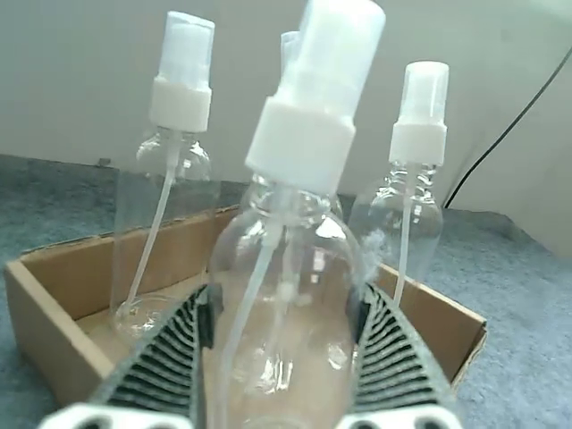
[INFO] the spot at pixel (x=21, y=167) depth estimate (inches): 12.9
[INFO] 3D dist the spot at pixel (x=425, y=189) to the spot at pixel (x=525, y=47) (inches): 14.8
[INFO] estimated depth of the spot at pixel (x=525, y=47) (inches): 17.4
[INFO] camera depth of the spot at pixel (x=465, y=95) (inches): 17.7
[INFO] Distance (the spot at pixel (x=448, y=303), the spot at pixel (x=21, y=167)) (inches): 13.2
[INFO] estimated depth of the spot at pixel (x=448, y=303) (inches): 8.1
